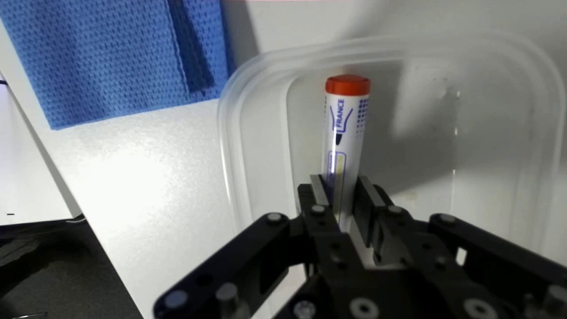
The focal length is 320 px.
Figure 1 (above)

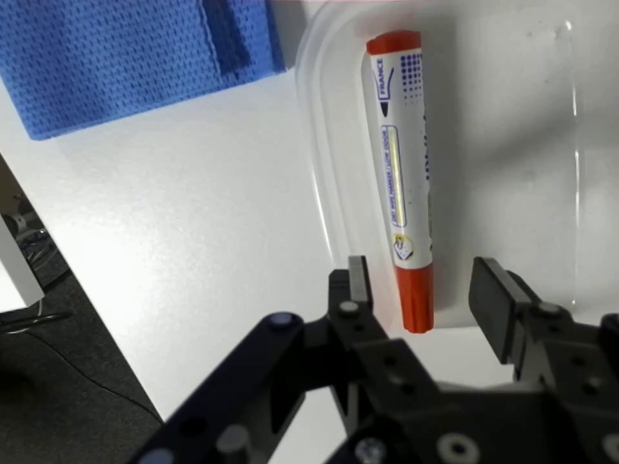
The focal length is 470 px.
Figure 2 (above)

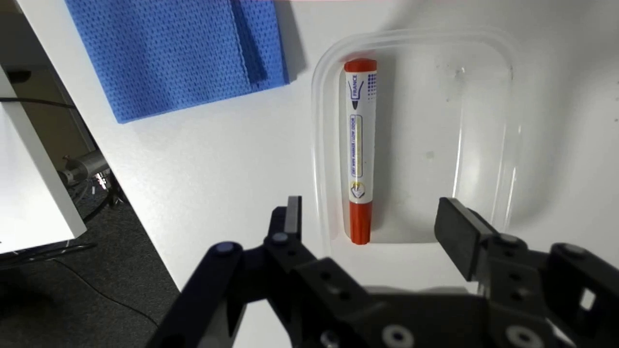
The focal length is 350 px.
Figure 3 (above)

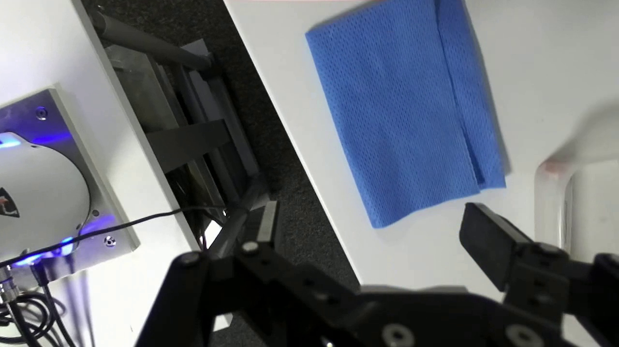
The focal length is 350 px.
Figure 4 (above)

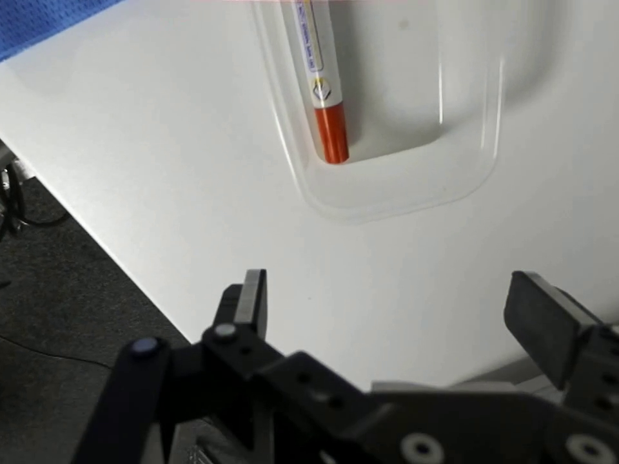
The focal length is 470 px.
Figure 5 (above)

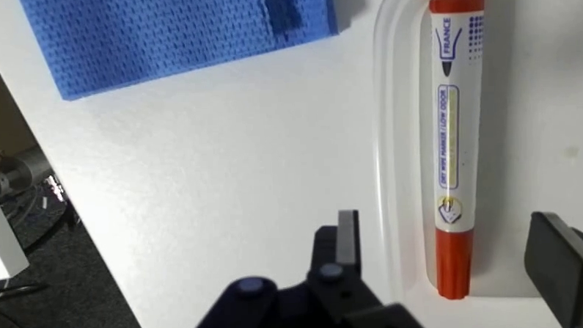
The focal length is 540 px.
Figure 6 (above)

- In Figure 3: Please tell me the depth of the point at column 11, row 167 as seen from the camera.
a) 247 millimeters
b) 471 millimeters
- b
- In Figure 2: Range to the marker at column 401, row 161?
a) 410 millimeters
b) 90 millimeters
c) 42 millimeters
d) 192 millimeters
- d
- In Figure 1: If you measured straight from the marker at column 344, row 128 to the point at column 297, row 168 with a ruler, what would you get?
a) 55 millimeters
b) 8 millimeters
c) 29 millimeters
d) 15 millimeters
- a
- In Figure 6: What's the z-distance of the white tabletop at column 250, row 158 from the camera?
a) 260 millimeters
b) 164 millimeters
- a
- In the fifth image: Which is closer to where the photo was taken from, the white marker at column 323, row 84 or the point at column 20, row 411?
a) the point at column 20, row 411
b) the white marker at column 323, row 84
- b
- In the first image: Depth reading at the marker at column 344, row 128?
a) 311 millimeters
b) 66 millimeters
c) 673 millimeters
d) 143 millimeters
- d
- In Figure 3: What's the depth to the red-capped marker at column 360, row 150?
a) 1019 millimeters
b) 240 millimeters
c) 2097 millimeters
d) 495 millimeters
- b
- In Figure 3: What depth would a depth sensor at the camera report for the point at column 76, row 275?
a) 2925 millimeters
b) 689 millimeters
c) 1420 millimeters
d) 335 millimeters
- c
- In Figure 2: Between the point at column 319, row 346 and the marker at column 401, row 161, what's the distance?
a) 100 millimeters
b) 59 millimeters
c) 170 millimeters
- a
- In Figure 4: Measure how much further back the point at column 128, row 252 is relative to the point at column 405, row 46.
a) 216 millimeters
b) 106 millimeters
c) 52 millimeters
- a
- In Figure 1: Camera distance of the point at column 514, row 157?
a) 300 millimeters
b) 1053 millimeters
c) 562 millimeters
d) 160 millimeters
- d
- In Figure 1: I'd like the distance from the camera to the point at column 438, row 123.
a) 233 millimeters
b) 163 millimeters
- b
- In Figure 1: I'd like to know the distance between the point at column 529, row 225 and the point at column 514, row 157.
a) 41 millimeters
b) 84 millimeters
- a
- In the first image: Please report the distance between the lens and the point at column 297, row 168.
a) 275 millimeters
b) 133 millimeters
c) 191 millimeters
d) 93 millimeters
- c
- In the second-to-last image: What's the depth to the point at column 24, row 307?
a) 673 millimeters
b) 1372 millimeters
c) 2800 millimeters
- b
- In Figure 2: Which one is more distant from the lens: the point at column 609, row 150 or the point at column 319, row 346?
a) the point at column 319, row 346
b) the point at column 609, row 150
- b
